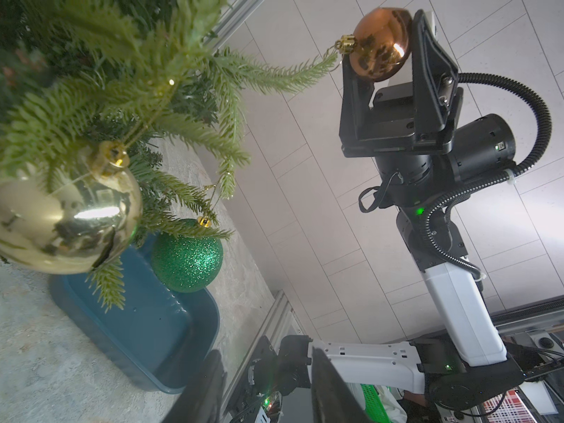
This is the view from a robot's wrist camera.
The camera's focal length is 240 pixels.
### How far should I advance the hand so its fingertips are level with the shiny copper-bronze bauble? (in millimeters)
170 mm.

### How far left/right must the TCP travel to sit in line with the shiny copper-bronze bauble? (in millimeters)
88 mm to the right or so.

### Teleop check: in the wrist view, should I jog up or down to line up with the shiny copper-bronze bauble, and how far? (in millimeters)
Nudge it 120 mm up.

